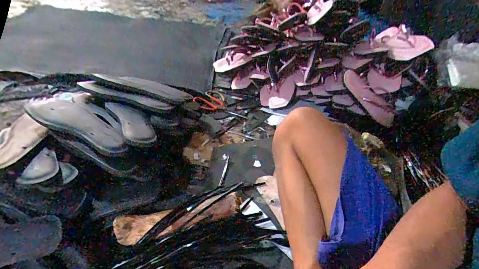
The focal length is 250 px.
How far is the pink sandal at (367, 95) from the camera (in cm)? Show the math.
Endpoints: (344, 72), (391, 124)
Real span ≈ 22.8 cm
Span in pixels = √((391 - 344)² + (124 - 72)²) = 70 px
Distance = focal length × real span / span in pixels = 250 × 22.8 / 70 = 81.4 cm
